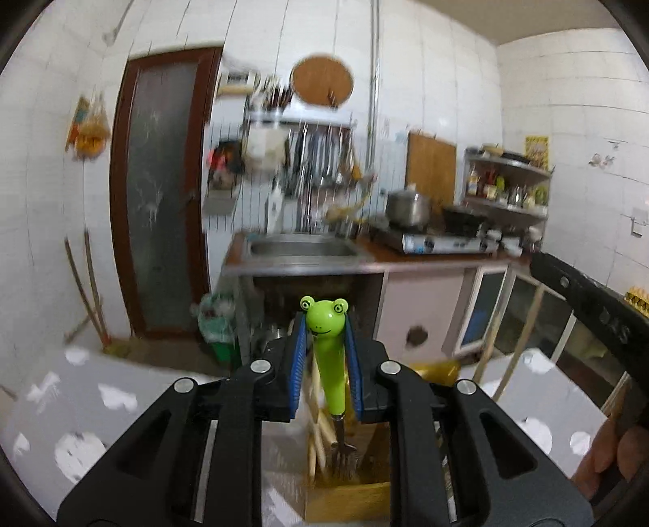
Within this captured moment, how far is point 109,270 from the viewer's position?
1163 mm

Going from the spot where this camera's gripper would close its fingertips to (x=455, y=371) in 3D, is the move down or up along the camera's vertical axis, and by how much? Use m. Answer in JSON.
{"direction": "down", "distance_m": 0.062}

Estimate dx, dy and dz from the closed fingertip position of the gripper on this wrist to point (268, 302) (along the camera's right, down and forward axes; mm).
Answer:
(-290, 193, 1133)

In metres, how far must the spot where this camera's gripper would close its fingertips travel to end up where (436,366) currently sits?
0.122

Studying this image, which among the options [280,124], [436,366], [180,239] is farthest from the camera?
[180,239]

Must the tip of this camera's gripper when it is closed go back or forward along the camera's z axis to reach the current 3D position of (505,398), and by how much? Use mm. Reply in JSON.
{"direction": "forward", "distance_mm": 159}

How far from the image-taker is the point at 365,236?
1378mm

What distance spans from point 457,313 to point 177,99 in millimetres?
1996

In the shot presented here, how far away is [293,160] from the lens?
1236 millimetres

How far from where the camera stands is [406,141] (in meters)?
1.420

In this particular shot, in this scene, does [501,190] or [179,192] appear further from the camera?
[501,190]

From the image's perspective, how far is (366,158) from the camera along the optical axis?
138.1 cm

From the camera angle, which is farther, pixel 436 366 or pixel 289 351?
pixel 436 366

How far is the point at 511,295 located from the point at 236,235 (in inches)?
63.81

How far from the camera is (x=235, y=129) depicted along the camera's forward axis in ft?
3.790

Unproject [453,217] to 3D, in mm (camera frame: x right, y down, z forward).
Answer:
(735, -237, 1288)

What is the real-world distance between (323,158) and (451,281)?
93.5 cm

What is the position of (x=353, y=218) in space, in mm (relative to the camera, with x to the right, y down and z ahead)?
(162, -230, 1415)

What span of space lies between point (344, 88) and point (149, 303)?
1.805 m

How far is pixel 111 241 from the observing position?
3.703 feet

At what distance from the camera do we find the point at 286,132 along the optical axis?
1139mm

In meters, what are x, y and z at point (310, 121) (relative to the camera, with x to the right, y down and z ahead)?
(-0.074, -0.722, 1.186)

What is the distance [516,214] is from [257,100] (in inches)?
78.45

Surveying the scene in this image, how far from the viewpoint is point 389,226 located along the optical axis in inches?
48.30

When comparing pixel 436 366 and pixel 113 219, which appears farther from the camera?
pixel 113 219

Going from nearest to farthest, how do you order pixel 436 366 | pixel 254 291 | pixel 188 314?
pixel 436 366 → pixel 254 291 → pixel 188 314

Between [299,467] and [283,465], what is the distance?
0.73 inches
